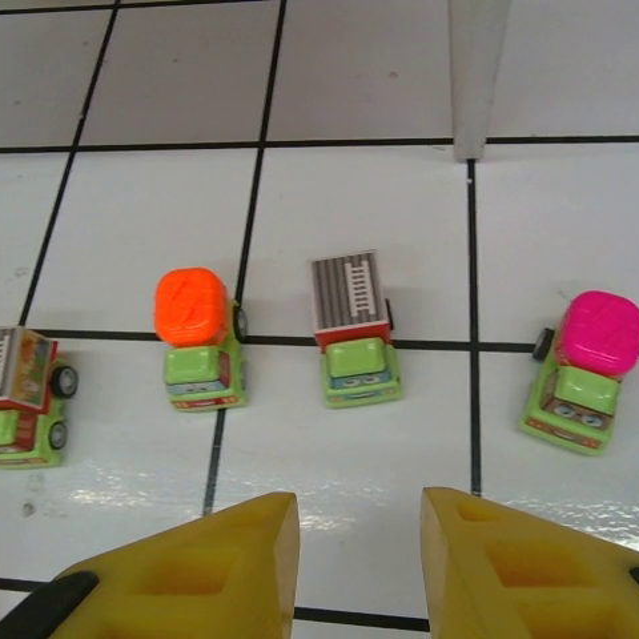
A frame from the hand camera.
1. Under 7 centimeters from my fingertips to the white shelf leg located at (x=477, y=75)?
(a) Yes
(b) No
b
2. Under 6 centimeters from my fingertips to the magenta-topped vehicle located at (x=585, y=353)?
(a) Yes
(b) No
b
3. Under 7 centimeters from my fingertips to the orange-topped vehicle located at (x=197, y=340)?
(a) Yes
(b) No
b
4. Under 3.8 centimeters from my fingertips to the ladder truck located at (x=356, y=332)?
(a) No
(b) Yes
a
